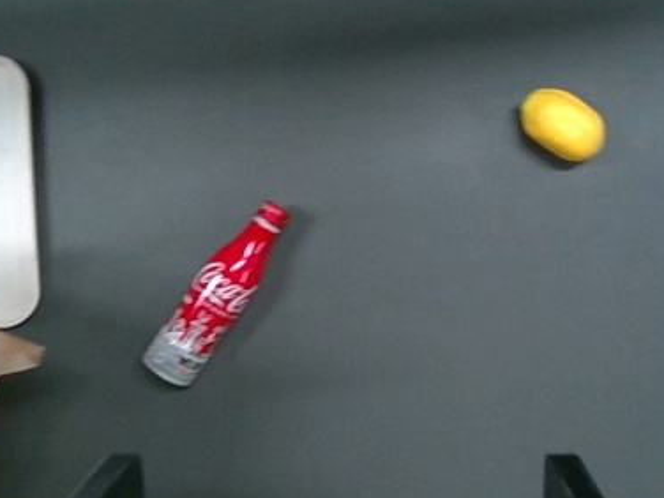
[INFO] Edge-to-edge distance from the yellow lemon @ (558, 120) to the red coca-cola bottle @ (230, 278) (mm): 239 mm
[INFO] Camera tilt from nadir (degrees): 5°
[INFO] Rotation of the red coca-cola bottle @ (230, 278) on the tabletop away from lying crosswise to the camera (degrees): 55°
